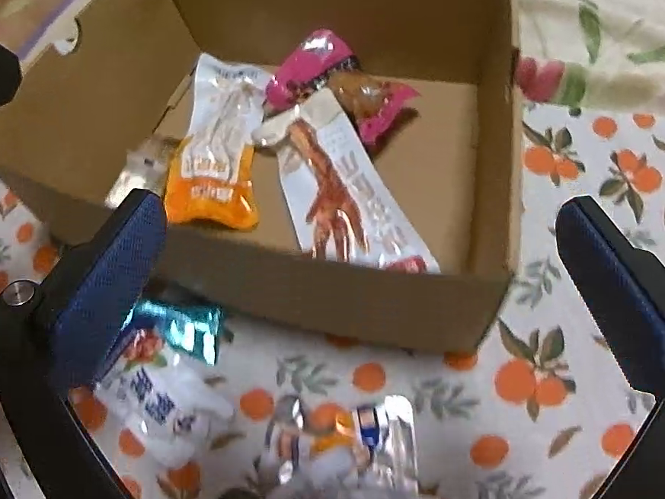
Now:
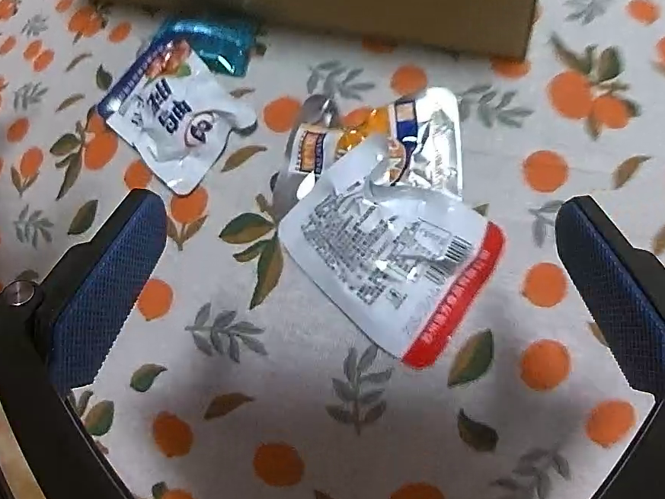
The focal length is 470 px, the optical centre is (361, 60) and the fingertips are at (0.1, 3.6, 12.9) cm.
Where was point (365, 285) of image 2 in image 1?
out of view
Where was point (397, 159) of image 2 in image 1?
[362, 457]
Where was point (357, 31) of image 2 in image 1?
[319, 330]
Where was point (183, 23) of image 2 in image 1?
[151, 304]
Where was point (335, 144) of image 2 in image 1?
[308, 447]
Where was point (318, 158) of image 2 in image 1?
[295, 455]
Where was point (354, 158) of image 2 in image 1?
[326, 460]
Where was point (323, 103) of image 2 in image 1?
[293, 405]
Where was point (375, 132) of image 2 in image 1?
[343, 444]
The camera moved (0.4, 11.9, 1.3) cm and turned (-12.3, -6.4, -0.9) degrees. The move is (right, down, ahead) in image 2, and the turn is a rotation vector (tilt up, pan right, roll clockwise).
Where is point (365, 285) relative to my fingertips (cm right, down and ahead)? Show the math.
In image 1: out of view, so can't triangulate
Depth: about 16.8 cm
Right of the camera: about 0.2 cm
Down from the camera: about 8.8 cm
From the fingertips = (right, down, depth) - fingertips = (0.2, 8.8, 16.8) - (0.1, 3.6, 12.9) = (0.1, 5.2, 3.9) cm
Is that point where the fingertips would close? no
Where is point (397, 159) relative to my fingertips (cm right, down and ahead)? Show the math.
In image 1: (362, 457)
Lens distortion: too large to triangulate
Depth: about 20.1 cm
Right of the camera = (x - centre x) * depth / focal length = (397 - 361) * 20.1 / 470 = 1.5 cm
Down from the camera = (y - centre y) * depth / focal length = (159 - 60) * 20.1 / 470 = 4.2 cm
From the fingertips = (right, down, depth) - fingertips = (1.5, 4.2, 20.1) - (0.1, 3.6, 12.9) = (1.4, 0.6, 7.2) cm
Is that point where the fingertips would close? no
